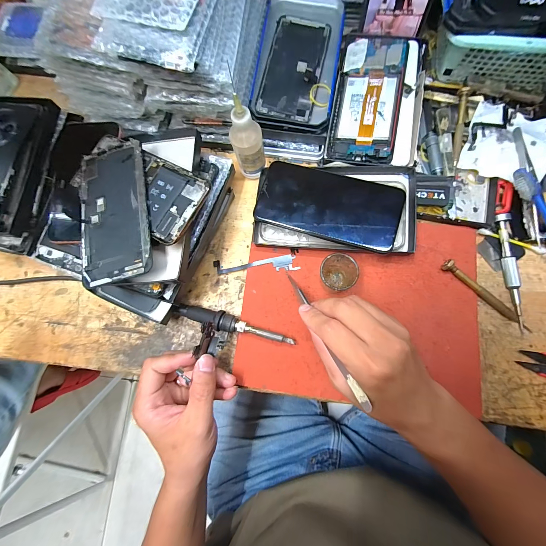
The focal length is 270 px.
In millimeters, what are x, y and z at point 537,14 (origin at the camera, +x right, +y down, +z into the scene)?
(249, -243, 254)

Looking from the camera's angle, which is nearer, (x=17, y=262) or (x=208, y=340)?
(x=208, y=340)

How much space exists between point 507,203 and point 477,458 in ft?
0.855

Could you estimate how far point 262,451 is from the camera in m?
0.416

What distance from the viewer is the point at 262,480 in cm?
40.0

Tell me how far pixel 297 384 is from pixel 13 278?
0.368 metres

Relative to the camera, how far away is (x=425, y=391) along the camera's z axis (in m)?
0.233

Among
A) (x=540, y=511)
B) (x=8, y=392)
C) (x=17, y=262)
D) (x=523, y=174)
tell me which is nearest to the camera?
(x=540, y=511)

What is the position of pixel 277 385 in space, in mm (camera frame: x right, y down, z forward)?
(5, 120, 289)

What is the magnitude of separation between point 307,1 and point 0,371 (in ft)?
2.620

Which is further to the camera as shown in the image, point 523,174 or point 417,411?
point 523,174

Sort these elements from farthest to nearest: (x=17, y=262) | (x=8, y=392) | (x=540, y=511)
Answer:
(x=8, y=392)
(x=17, y=262)
(x=540, y=511)

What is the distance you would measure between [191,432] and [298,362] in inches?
4.76

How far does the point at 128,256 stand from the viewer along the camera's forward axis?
0.844 ft

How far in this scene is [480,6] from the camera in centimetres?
25.8

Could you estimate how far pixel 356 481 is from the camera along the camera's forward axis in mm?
330

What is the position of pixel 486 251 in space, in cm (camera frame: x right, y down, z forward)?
(25.0, -2.5, 31.6)

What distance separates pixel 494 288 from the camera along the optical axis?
0.298 m

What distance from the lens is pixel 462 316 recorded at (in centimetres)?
28.9

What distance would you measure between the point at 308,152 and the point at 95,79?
0.237 metres

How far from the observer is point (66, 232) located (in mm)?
301

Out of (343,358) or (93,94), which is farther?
(93,94)

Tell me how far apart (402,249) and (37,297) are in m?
0.434
